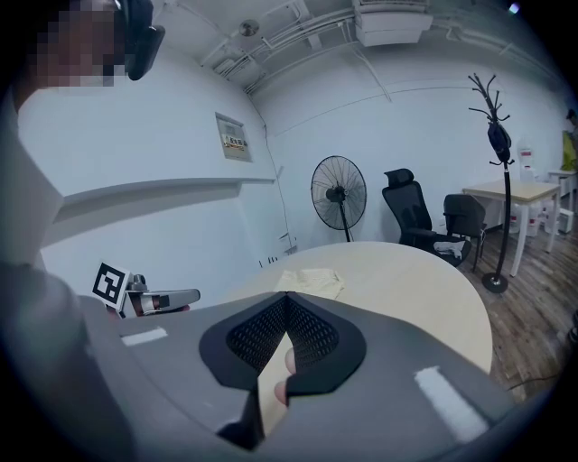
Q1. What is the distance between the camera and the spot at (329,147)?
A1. 1.581 metres, roughly.

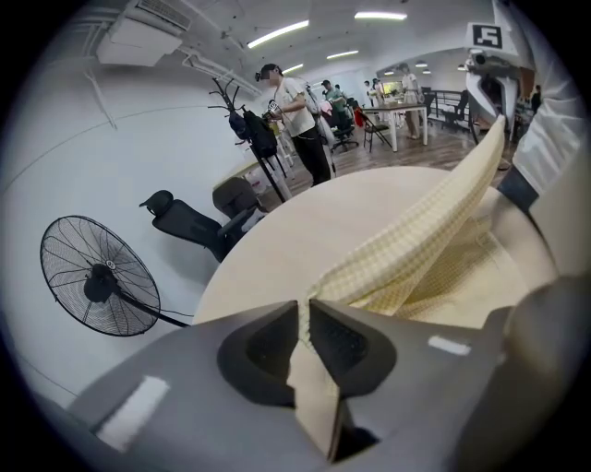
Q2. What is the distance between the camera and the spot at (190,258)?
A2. 1.222 metres, roughly.

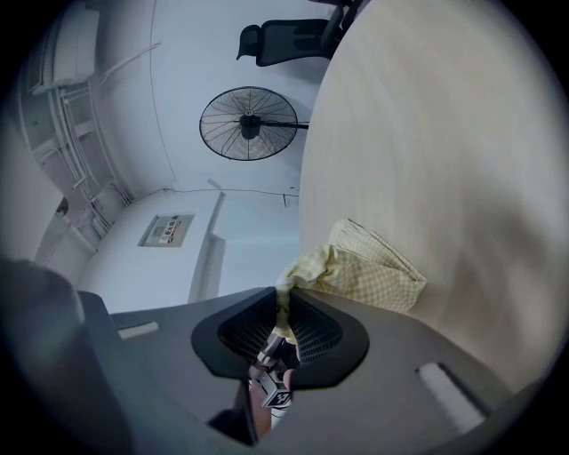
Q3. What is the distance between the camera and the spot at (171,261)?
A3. 0.883 metres, roughly.

